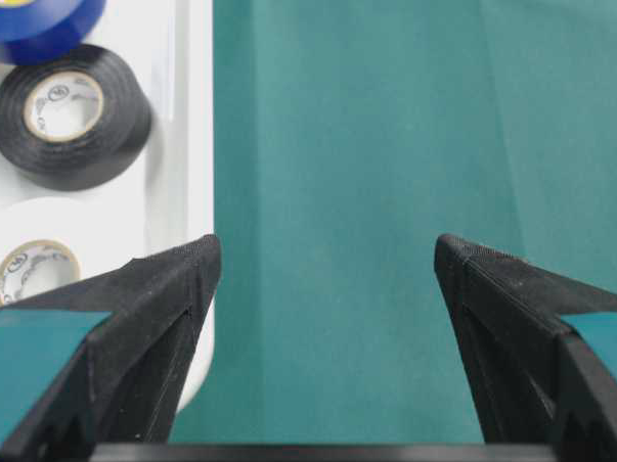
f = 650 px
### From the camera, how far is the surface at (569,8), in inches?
Roughly 12.8 inches.

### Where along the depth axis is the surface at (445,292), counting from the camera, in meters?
Estimated at 0.156 meters.

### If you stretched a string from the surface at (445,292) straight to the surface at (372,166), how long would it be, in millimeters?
That's roughly 153 millimeters.

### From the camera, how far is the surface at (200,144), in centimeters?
Close to 26.6 centimeters.

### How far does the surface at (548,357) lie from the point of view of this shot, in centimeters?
9.3 centimeters from the camera.

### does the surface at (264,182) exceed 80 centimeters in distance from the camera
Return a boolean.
false

